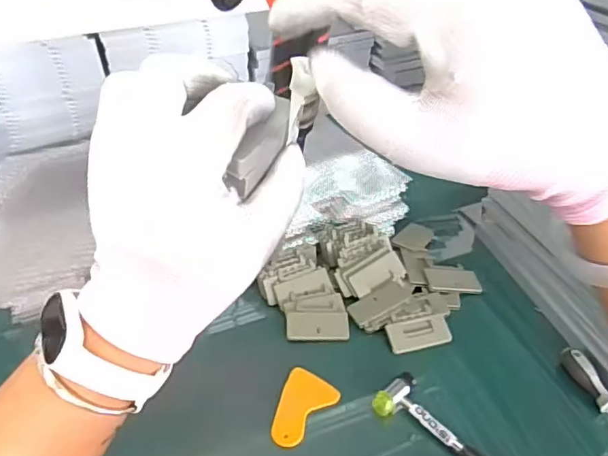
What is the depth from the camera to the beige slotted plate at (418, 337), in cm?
74.9
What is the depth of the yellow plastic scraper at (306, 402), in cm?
66.6
